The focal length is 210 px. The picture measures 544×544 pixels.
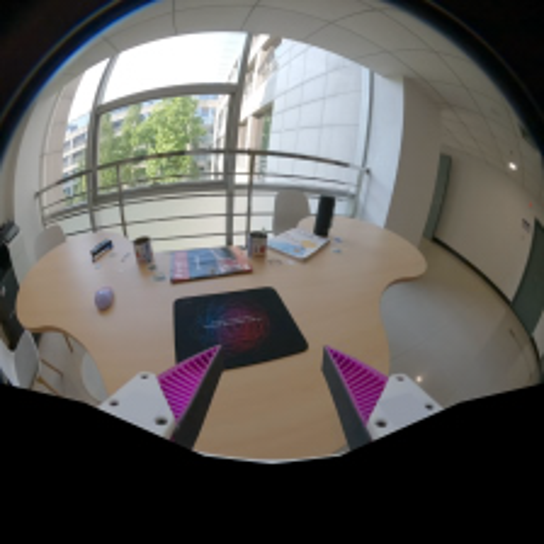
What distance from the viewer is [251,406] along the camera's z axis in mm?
327

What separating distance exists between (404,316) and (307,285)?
1847 millimetres

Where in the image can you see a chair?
(91, 377)

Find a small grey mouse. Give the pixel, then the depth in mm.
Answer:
(105, 299), 464 mm

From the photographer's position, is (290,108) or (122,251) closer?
(122,251)

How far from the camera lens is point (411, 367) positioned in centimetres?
135.7

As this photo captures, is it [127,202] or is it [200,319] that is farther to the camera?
[127,202]

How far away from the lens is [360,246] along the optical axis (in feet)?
3.354

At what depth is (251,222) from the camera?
7.055 feet

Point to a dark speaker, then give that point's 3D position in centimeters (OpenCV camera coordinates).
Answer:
[324,217], at (25.7, -26.8, 101.2)

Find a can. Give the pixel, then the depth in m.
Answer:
[144, 251], 0.664 m

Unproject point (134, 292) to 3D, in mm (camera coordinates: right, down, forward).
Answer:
(-421, 65, 549)

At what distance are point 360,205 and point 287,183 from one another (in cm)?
98.4

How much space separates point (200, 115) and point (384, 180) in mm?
2021

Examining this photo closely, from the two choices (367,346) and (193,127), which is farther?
(193,127)

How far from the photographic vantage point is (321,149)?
265.5 cm

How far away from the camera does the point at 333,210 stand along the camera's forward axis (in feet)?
3.313

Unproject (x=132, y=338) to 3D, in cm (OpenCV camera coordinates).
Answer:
(-33.5, 16.1, 40.7)

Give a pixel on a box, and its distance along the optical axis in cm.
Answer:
(258, 246), 77.4 cm

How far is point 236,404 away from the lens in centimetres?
32.8

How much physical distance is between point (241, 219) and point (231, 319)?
1.755 meters

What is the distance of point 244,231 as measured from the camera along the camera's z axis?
2196 mm

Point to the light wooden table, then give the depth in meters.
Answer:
(341, 292), 0.661 meters
